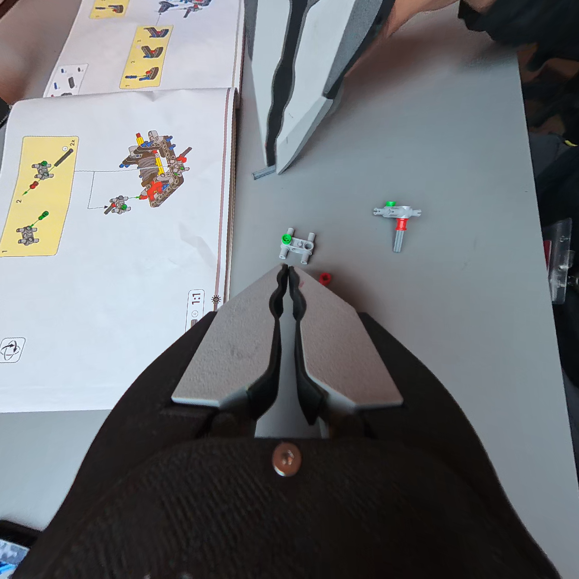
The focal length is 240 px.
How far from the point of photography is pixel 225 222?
0.181m

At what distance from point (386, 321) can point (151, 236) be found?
17.9 centimetres

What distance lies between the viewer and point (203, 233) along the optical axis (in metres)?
0.180

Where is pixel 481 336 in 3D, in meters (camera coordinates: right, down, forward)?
(0.124, 0.030, 0.156)

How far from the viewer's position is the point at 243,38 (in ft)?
0.840

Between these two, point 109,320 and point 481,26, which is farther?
point 481,26

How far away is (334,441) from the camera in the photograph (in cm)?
5.3

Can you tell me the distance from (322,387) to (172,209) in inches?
6.99

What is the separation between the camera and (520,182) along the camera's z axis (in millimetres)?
192

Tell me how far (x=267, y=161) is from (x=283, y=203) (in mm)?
39

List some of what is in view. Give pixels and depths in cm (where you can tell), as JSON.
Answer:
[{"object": "loose red bush", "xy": [324, 277]}, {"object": "grey table", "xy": [438, 141], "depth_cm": 20.8}, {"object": "green pin", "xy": [286, 239], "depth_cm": 17.5}]

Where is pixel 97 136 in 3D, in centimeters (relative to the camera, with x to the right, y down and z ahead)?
(-16.4, -13.0, 20.7)

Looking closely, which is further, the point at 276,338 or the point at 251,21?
the point at 251,21

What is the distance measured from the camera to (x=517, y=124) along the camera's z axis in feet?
0.692

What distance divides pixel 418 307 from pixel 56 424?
23.9cm

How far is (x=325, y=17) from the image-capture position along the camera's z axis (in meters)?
0.129

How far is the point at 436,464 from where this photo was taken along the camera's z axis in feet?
0.170

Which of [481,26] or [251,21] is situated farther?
[481,26]
